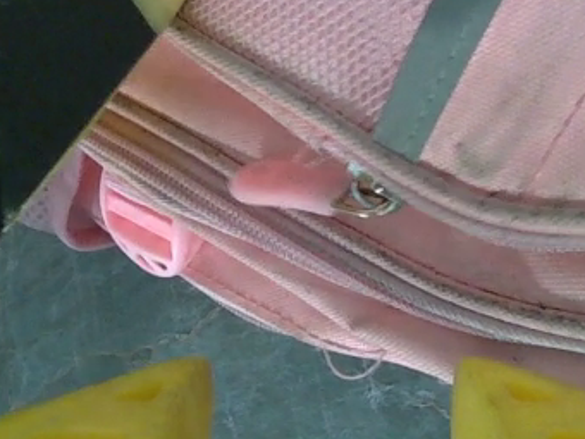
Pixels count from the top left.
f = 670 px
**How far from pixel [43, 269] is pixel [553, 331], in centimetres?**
20.1 centimetres

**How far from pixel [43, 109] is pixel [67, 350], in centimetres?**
18.5 centimetres

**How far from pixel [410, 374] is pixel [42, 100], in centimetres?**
12.9 centimetres

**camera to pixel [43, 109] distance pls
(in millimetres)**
94 millimetres

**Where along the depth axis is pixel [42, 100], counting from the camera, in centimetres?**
9.4 centimetres

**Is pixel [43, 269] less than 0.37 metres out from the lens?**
yep

